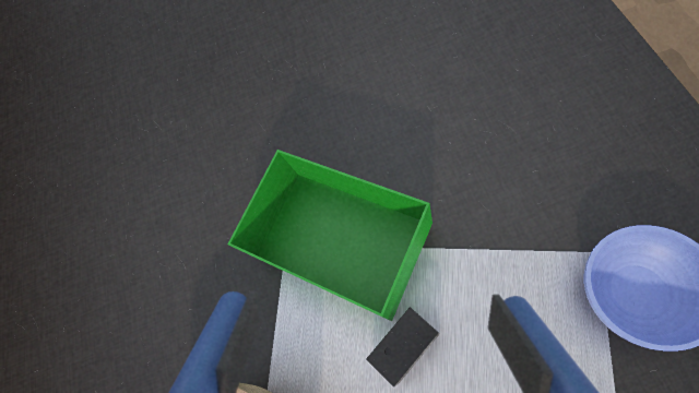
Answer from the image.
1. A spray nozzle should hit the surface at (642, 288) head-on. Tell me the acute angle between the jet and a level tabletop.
About 90 deg
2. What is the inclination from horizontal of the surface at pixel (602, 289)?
About 32 deg
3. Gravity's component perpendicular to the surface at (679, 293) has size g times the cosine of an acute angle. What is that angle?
About 31 deg
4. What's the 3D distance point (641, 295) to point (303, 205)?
About 36 cm
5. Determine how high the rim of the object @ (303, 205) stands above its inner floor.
About 7 cm
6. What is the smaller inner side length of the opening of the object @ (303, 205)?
About 11 cm
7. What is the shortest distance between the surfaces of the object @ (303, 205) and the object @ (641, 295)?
About 15 cm
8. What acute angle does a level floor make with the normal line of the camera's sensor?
About 66 deg
